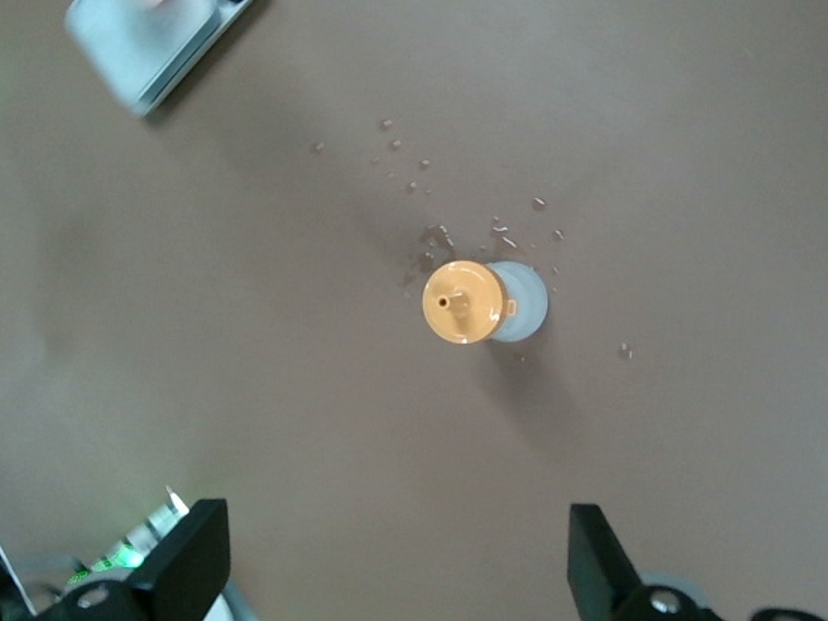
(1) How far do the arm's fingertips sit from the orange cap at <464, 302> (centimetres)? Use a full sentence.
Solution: From the fingertips, the distance to the orange cap at <464, 302> comes to 20.2 centimetres.
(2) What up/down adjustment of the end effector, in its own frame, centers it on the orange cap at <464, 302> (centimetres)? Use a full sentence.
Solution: In the gripper's frame, the vertical correction needed to align with the orange cap at <464, 302> is 3.8 centimetres up.
